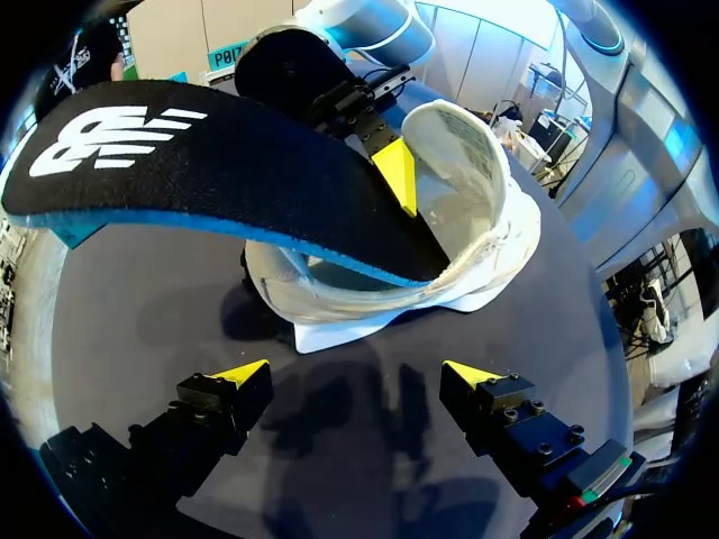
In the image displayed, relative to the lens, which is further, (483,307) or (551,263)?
(551,263)

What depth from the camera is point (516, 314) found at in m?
0.21

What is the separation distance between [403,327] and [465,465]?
0.14 meters

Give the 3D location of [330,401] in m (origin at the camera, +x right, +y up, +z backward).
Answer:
(-0.021, -0.099, -0.166)

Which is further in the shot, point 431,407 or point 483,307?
point 483,307

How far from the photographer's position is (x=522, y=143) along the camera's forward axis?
147.4 cm

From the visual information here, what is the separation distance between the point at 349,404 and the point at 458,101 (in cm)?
277.6

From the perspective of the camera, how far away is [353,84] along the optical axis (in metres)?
0.13

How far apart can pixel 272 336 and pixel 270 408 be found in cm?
6.1

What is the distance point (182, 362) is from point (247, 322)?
81 millimetres

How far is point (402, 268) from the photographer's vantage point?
9.1 cm

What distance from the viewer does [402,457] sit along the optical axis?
146mm

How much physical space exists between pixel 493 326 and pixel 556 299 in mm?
118

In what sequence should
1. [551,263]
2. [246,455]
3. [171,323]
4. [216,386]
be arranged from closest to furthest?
[216,386] → [246,455] → [171,323] → [551,263]

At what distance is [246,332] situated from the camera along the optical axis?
18.6 cm

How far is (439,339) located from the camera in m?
0.19

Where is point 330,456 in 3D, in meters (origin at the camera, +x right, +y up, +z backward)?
(-0.021, -0.141, -0.145)

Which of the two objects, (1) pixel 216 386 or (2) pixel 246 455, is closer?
(1) pixel 216 386

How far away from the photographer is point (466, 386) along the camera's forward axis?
8.1cm

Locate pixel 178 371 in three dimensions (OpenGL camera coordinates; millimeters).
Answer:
(-167, -90, -161)

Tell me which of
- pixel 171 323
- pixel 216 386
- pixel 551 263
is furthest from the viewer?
pixel 551 263

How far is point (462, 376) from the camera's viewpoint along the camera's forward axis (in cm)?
8.6

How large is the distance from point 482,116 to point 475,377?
111.90 inches
